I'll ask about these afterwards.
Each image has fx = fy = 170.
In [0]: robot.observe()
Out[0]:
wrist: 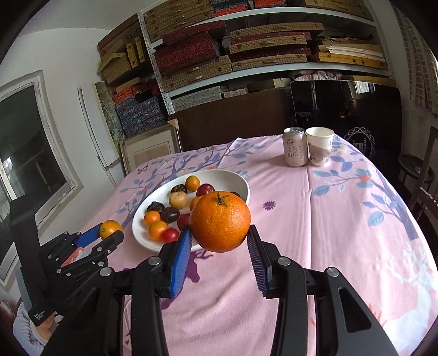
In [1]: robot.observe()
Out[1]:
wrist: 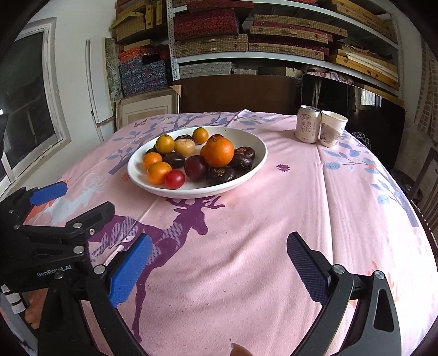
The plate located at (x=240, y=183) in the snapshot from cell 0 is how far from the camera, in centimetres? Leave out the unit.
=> 35.3
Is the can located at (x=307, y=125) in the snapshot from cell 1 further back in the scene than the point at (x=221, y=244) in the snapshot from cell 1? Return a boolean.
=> True
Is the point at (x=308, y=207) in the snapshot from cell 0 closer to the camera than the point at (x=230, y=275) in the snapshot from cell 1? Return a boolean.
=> False
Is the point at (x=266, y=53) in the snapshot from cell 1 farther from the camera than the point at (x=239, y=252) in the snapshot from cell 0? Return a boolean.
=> True
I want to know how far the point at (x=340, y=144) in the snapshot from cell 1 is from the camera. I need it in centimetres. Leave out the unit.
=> 36.3
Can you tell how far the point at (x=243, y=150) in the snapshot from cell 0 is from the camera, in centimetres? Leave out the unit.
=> 55.0
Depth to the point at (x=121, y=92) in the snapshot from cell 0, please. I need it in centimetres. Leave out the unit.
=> 123.6
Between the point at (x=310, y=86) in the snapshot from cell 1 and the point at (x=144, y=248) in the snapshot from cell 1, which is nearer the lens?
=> point at (x=144, y=248) in the snapshot from cell 1
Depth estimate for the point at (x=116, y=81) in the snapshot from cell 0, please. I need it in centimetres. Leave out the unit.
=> 117.4
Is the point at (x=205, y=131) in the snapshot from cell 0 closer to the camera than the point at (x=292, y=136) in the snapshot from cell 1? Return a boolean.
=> False
